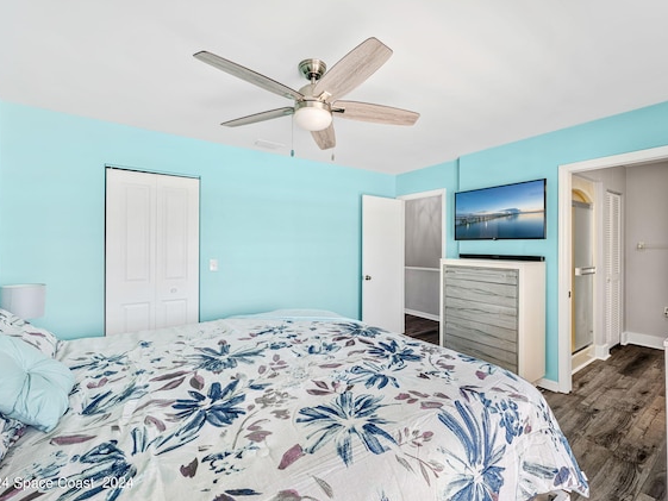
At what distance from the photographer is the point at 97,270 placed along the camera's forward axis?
8.99ft

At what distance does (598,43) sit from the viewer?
1615mm

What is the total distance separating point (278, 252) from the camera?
3677mm

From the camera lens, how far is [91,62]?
1.92m

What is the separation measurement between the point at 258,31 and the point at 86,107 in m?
1.78

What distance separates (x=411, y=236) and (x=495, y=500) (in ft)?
17.8

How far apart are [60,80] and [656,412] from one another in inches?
197

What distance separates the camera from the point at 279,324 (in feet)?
7.83

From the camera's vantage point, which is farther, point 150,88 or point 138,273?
point 138,273

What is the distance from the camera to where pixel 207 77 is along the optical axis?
2047 mm

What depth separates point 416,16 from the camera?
146 centimetres

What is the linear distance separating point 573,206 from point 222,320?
375 centimetres

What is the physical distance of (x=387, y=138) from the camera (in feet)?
10.2

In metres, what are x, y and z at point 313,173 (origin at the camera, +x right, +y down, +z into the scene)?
(-0.24, -0.96, 3.93)

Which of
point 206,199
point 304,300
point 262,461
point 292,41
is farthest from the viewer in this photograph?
point 304,300

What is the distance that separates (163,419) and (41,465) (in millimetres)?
311

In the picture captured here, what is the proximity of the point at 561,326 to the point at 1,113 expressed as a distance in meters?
4.93

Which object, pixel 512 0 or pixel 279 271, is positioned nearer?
pixel 512 0

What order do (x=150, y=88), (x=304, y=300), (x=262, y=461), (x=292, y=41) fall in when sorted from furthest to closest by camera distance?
(x=304, y=300)
(x=150, y=88)
(x=292, y=41)
(x=262, y=461)

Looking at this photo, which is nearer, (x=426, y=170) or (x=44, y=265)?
(x=44, y=265)

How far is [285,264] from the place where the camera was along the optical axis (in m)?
3.72

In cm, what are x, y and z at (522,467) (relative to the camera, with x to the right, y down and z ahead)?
(73, 84, 118)

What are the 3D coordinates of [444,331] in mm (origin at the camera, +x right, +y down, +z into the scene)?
(1252, 910, 3462)
